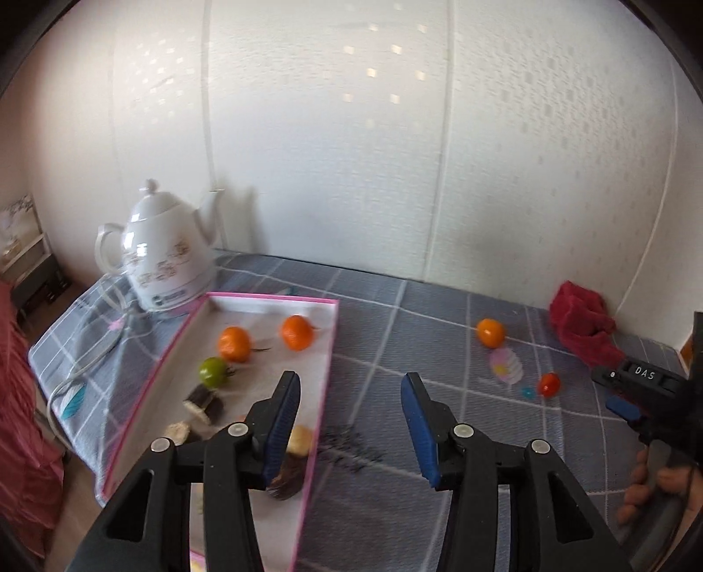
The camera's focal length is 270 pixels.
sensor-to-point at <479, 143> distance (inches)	11
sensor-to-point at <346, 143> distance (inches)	13
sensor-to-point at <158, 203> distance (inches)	11
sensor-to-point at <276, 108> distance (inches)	12
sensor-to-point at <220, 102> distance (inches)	12
